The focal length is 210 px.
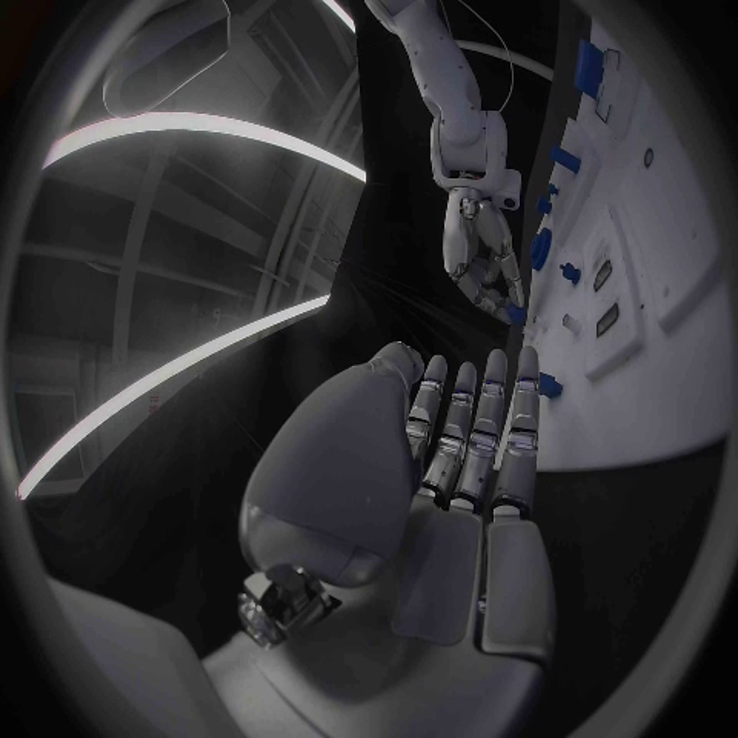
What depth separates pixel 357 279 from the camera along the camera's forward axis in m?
1.48

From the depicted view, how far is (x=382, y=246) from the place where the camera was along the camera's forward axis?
4.672 feet

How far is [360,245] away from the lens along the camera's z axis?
4.815 ft

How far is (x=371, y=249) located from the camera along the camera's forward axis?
4.742 feet

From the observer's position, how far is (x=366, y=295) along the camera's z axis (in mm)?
1443

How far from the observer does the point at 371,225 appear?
1.44 meters

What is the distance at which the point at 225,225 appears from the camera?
1570 mm

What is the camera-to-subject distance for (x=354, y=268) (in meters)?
1.49
